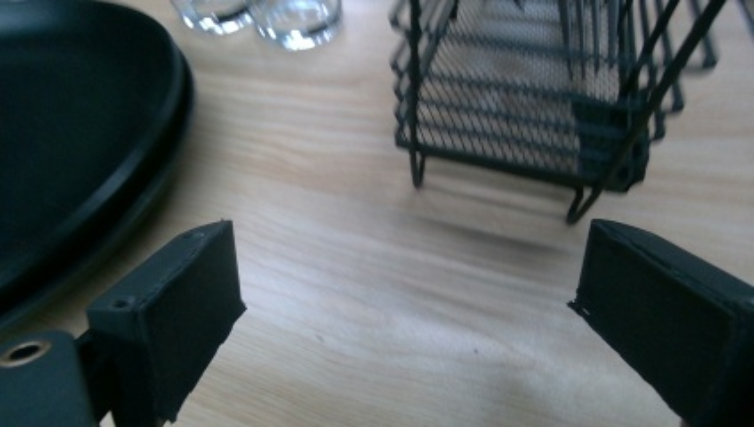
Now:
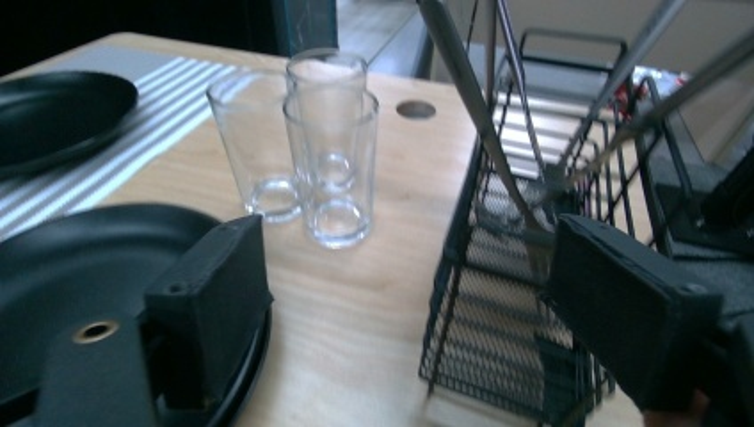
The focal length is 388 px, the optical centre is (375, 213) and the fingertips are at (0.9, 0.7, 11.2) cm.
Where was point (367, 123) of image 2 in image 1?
out of view
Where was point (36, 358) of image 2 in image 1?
out of view
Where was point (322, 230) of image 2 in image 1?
[278, 31]
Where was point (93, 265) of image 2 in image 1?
out of view
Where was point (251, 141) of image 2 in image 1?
out of view
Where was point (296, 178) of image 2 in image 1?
out of view
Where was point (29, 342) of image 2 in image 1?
out of view
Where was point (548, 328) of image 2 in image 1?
[583, 81]
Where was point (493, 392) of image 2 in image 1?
[505, 159]
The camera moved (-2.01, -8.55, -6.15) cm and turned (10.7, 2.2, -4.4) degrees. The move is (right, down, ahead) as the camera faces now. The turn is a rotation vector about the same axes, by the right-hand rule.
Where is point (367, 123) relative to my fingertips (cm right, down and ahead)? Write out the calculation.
In image 1: out of view, so can't triangulate
Depth ~ 24.1 cm
Right of the camera = (x - centre x) * depth / focal length = (367 - 375) * 24.1 / 388 = -0.5 cm
Down from the camera = (y - centre y) * depth / focal length = (123 - 213) * 24.1 / 388 = -5.6 cm
Offset = (right, down, depth) - fingertips = (-0.5, -5.6, 24.1) - (0.9, 0.7, 11.2) = (-1.4, -6.3, 12.9) cm
Between the fingers? no
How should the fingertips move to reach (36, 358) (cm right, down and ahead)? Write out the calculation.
In image 1: out of view, so can't triangulate
Depth ~ 22.8 cm
Right of the camera ~ -20.1 cm
Down from the camera ~ 8.6 cm
Offset = (right, down, depth) - fingertips = (-20.1, 8.6, 22.8) - (0.9, 0.7, 11.2) = (-21.0, 7.9, 11.6) cm
Between the fingers? no
